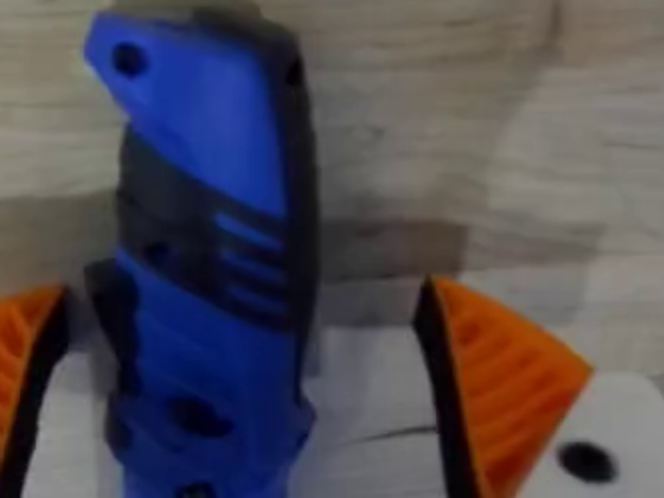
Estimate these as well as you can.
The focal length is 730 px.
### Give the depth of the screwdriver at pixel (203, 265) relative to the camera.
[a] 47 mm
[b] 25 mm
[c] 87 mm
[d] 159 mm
d

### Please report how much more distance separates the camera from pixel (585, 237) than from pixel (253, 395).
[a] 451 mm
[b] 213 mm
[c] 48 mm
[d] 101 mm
c

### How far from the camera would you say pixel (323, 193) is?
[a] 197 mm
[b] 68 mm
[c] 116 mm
a

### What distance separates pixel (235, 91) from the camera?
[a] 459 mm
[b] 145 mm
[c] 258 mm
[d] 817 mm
b

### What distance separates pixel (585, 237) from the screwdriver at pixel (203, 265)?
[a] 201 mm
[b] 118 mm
b

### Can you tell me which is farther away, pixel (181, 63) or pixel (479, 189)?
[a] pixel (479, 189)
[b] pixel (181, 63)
a

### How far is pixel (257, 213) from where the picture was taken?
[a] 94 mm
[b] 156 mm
b

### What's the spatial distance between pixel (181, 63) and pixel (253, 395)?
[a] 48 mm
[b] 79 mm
b

